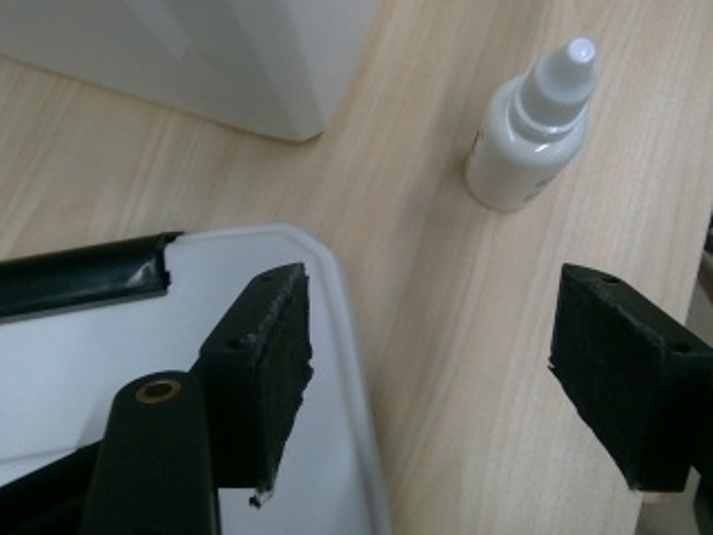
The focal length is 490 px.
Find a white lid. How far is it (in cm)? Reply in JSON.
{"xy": [558, 83], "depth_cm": 11.5}
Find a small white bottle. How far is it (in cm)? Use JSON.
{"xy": [533, 132], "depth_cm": 13.2}
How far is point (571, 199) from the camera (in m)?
0.189
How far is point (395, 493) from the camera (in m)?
0.175
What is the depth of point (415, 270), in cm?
18.6
